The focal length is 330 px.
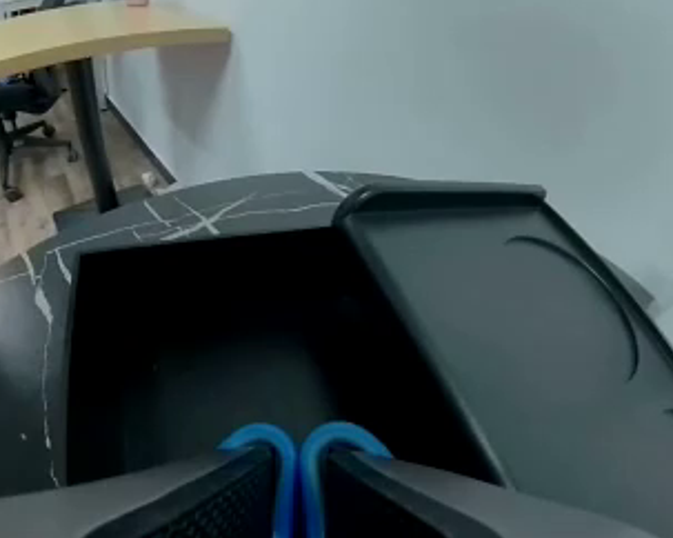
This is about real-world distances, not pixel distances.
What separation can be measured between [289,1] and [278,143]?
31.3 centimetres

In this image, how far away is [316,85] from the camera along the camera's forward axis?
608 mm

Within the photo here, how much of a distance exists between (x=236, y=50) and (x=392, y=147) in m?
0.51

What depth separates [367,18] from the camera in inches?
18.54

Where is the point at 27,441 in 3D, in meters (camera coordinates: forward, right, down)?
(0.114, -0.152, 0.085)

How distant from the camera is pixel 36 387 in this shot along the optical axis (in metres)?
0.13

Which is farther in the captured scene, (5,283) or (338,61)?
(338,61)

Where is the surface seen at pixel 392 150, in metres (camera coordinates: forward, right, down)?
(0.552, 0.095, -0.200)

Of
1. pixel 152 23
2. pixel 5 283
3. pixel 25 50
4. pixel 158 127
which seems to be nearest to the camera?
pixel 5 283

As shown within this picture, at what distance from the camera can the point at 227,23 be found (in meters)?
0.72

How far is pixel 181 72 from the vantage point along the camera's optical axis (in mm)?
981

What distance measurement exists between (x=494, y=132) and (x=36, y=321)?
517mm

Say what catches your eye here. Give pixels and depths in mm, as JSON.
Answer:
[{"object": "distant desk", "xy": [69, 45], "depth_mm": 557}]

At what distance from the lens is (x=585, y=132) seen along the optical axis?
33.7 centimetres

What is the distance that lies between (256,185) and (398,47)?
0.35 meters

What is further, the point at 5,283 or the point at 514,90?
the point at 514,90

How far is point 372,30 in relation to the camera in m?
0.47

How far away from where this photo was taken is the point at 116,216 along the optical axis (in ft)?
0.72
